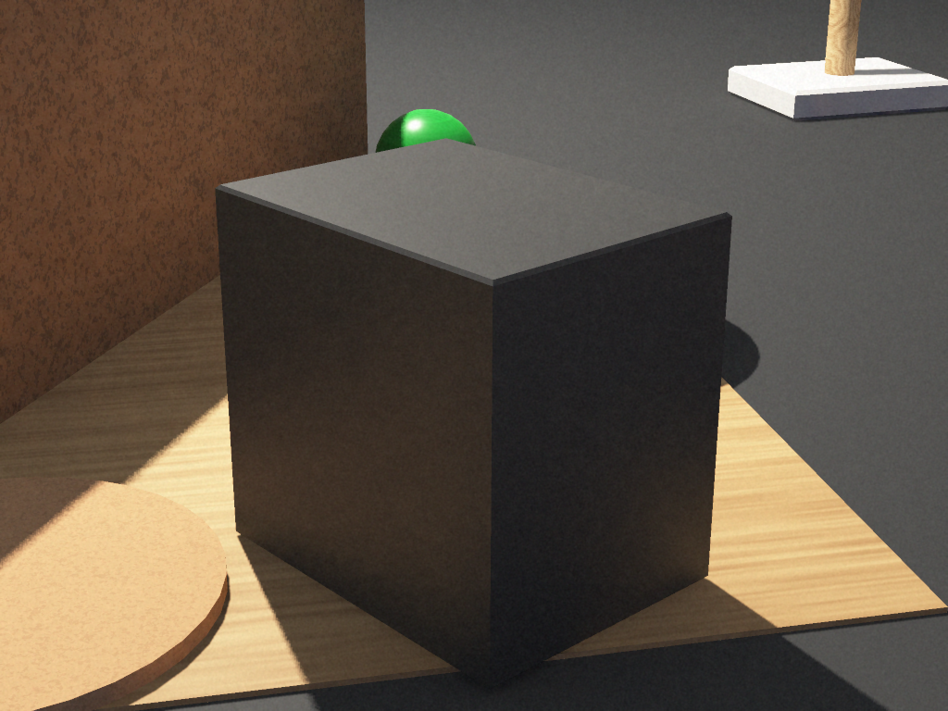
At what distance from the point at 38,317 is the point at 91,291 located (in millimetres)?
27

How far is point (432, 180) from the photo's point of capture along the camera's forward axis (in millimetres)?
317

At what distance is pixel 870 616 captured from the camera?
31.1 centimetres

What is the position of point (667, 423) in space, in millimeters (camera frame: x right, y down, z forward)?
(38, 13, 299)

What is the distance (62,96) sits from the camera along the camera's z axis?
410 mm

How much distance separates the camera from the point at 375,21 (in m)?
1.02

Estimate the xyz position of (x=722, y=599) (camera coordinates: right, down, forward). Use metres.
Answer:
(0.052, 0.051, 0.317)

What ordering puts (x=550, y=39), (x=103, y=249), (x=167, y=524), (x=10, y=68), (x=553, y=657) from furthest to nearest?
(x=550, y=39) > (x=103, y=249) > (x=10, y=68) > (x=167, y=524) > (x=553, y=657)

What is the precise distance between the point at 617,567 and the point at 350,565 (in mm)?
54

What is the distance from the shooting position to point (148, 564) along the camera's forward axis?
32.2 centimetres

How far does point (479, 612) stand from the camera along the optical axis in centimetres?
28.1

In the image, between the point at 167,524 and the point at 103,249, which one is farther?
the point at 103,249

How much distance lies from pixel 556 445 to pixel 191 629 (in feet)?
0.27

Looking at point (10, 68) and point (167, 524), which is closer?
point (167, 524)

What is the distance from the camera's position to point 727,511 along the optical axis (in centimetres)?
35.4

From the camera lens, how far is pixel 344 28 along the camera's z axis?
596 millimetres

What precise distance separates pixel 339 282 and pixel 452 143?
0.07 meters
